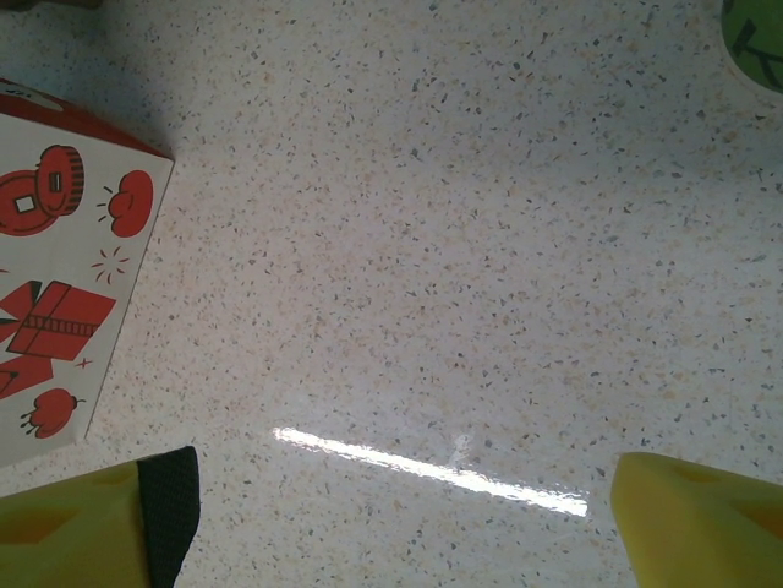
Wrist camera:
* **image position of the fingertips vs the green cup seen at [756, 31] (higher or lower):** Lower.
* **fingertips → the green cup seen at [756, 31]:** 17.5 centimeters.
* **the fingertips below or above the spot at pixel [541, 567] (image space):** Above.
